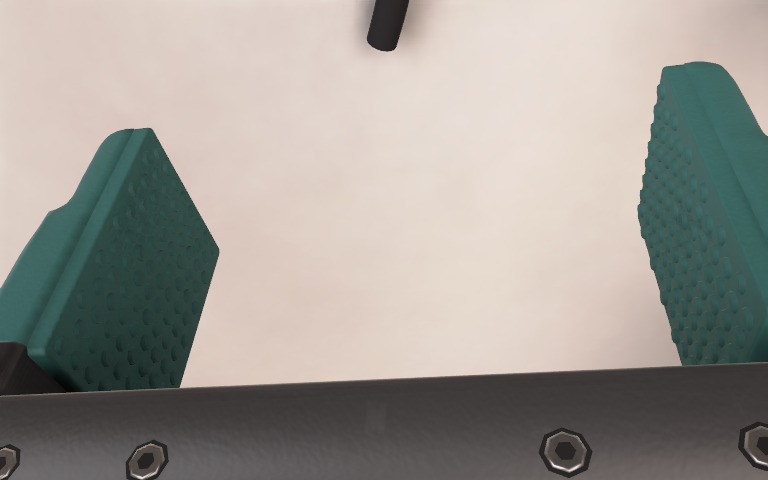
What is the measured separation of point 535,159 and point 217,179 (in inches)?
7.13

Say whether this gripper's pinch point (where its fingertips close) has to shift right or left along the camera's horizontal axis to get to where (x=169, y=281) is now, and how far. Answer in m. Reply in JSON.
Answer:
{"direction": "left", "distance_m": 0.047}

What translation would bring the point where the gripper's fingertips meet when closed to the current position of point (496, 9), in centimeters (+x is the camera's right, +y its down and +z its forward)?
(4.6, -8.9, 15.1)

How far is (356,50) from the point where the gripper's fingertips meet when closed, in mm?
187

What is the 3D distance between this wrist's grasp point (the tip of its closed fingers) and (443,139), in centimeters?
21.3

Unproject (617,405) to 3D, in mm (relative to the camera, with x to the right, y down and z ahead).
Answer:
(23, 16, 62)

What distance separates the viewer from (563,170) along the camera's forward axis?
349 millimetres

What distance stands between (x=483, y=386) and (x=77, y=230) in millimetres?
75

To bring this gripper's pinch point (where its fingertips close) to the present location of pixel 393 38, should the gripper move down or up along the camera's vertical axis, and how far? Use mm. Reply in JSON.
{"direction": "up", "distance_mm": 75}

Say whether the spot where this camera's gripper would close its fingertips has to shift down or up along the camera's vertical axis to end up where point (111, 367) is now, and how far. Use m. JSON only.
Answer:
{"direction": "down", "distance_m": 0.035}

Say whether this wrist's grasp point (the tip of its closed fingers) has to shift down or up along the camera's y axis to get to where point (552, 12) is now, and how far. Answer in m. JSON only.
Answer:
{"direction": "up", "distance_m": 0.087}

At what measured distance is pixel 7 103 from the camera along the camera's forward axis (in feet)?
1.101

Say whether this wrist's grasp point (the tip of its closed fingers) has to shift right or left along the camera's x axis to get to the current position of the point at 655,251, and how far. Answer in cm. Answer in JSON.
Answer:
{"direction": "right", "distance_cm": 4.7}

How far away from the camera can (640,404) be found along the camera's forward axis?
6.2cm

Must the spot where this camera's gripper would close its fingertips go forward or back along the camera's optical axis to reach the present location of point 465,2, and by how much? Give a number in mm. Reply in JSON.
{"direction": "forward", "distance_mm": 149}

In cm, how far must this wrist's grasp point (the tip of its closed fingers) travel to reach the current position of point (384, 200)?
24.4

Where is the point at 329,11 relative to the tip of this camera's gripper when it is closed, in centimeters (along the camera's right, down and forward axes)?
(-2.9, -9.0, 15.6)

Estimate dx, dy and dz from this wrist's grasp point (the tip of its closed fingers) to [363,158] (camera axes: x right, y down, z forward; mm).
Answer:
(-16, -31, 220)

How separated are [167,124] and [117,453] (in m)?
0.298

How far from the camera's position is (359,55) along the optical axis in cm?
30.3
